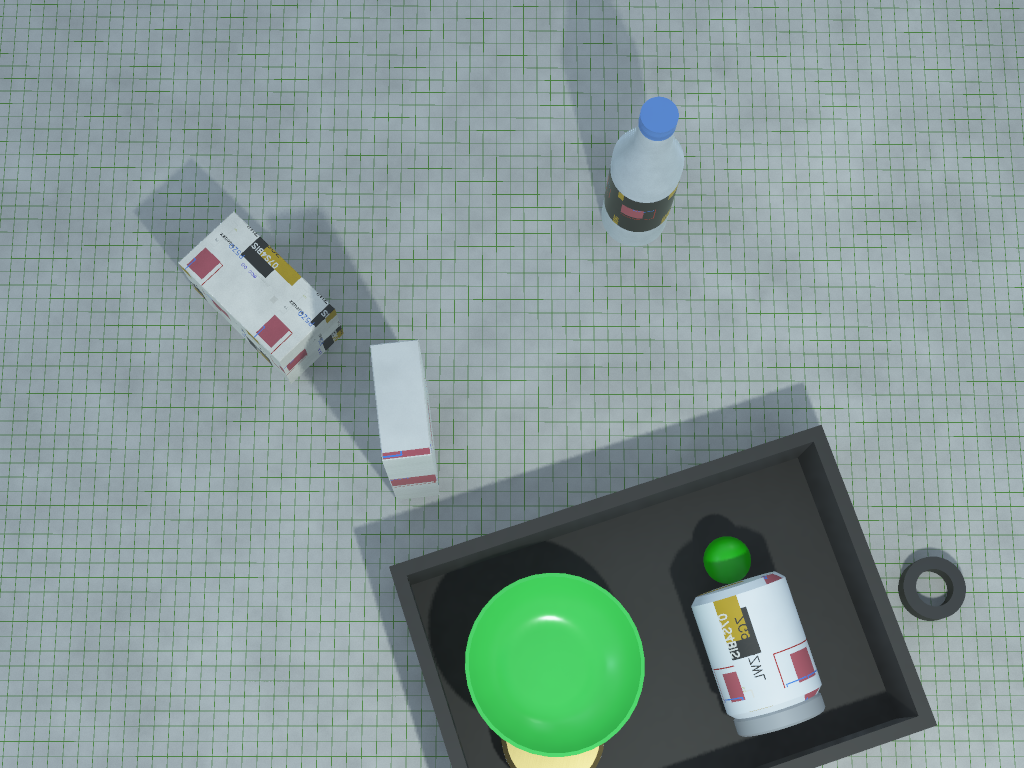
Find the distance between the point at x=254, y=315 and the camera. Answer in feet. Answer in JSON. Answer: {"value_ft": 4.4}
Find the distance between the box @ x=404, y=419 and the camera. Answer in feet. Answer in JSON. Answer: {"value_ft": 4.0}
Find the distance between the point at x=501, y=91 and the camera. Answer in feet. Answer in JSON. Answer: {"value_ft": 4.8}
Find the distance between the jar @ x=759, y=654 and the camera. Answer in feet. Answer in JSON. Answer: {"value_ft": 4.1}
